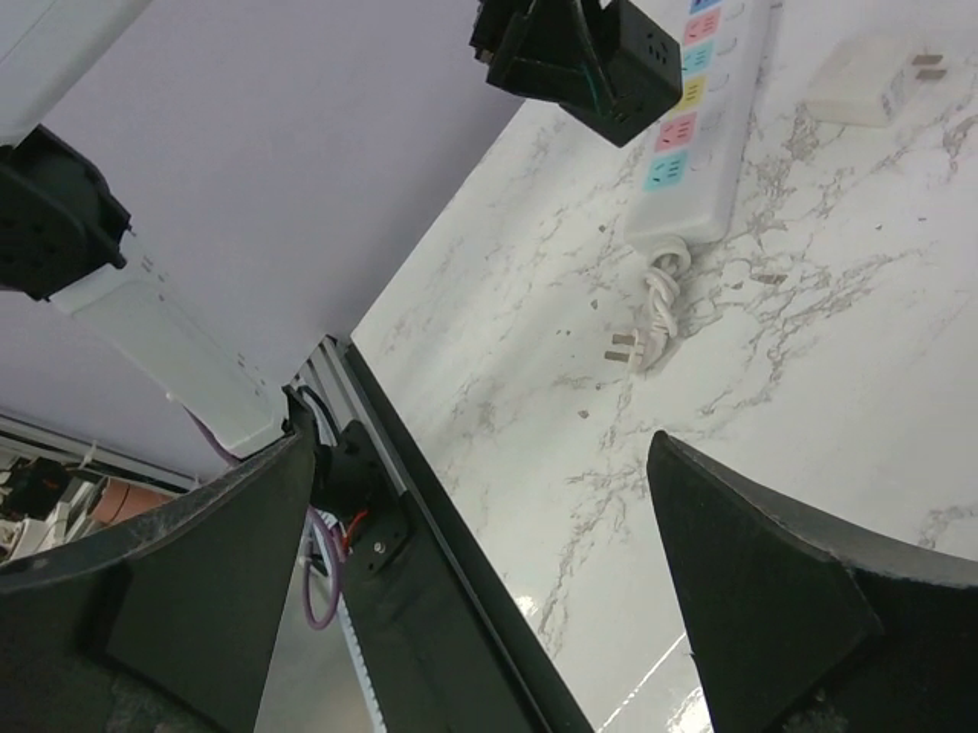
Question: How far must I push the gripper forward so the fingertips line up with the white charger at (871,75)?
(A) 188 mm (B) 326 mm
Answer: B

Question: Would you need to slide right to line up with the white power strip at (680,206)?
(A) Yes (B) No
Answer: A

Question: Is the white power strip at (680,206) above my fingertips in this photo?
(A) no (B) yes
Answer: B

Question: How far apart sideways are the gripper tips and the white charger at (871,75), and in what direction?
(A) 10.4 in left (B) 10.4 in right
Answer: B

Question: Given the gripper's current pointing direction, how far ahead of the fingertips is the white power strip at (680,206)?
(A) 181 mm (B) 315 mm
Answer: B

